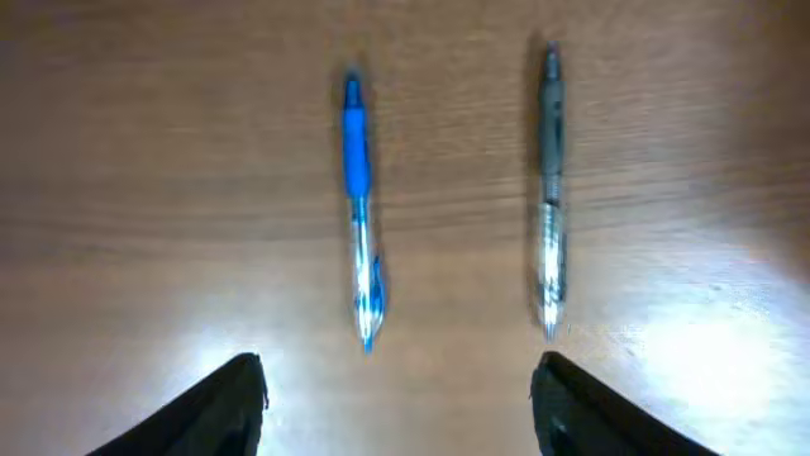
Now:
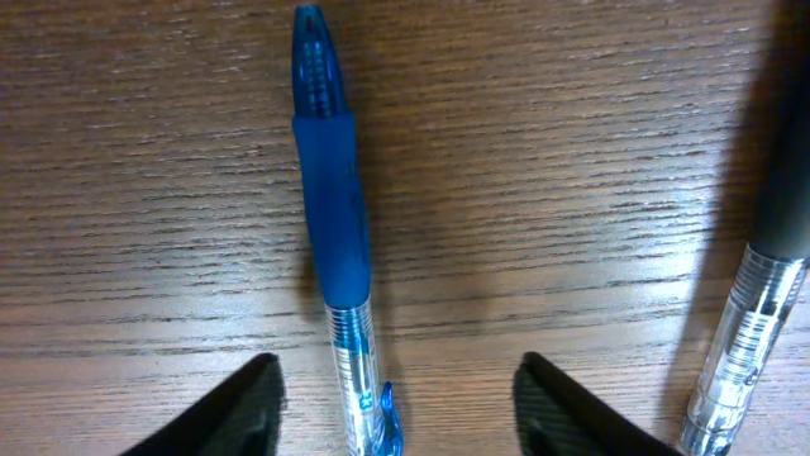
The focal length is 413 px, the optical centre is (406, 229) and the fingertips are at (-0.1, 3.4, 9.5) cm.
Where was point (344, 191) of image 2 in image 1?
[360, 141]
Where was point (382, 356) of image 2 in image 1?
[375, 239]
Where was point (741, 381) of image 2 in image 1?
[552, 248]
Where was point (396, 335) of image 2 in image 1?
[383, 228]
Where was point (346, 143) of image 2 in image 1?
[361, 120]
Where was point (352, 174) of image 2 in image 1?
[363, 132]
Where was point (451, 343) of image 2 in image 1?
[412, 234]
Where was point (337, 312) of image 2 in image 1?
[353, 200]
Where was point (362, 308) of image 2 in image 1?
[365, 199]
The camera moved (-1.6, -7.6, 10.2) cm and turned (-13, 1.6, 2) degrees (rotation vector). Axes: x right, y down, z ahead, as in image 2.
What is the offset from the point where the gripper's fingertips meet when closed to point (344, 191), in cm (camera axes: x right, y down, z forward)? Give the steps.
Same point in image 1: (360, 141)
Lens distortion: small
Corrected for the turn = (360, 141) rotated by (13, -1.6, -2) degrees = (339, 38)
Disparity in y = 38 - 191 = -153 px
Pixels from centre = 38 - 229 = -191 px
Depth = (focal length * move down - pixels from centre * move ahead) / disparity = (413 * (-7.6) - (-191) * 10.2) / (-153) = (-3138.8 - (-1948.2)) / (-153) = -1190.6 / (-153) = 7.8 cm
Right of the camera = (x - centre x) * depth / focal length = (344 - 406) * 7.8 / 413 = -1.2 cm
Down from the camera = (y - centre y) * depth / focal length = (191 - 229) * 7.8 / 413 = -0.7 cm
Offset = (right, down, depth) - fingertips = (-1.2, -0.7, 7.8) - (-0.1, 3.4, 9.5) = (-1.1, -4.1, -1.7) cm
Between the fingers? no
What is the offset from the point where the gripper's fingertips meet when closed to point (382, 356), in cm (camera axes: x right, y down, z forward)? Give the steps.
Same point in image 1: (375, 239)
Lens distortion: small
Corrected for the turn = (375, 239) rotated by (13, -1.6, -2) degrees = (361, 145)
Disparity in y = 145 - 356 = -211 px
Pixels from centre = 145 - 229 = -84 px
Depth = (focal length * move down - pixels from centre * move ahead) / disparity = (413 * (-7.6) - (-84) * 10.2) / (-211) = (-3138.8 - (-856.8)) / (-211) = -2282 / (-211) = 10.8 cm
Right of the camera = (x - centre x) * depth / focal length = (382 - 406) * 10.8 / 413 = -0.6 cm
Down from the camera = (y - centre y) * depth / focal length = (356 - 229) * 10.8 / 413 = 3.3 cm
Offset = (right, down, depth) - fingertips = (-0.6, 3.3, 10.8) - (-0.1, 3.4, 9.5) = (-0.5, -0.1, 1.3) cm
Between the fingers? maybe
